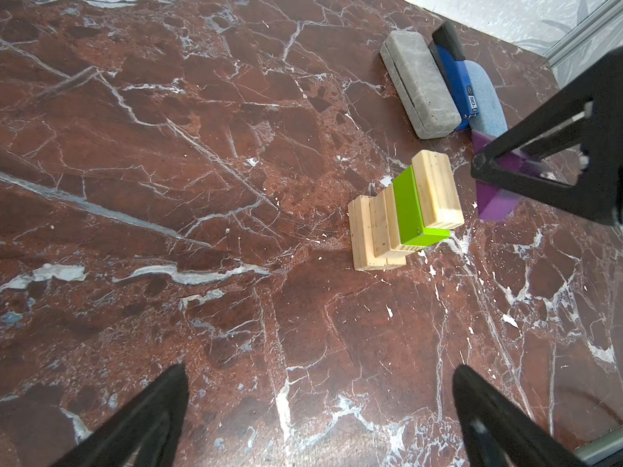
[request] Say the depth of the lime-green block. Give it in centimetres. Answer in JSON.
[reply] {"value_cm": 22}
[request] How far across, left or right, is the lime-green block from the jaws (centimetres)? Answer in JSON. Positive means right.
[reply] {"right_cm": 8}
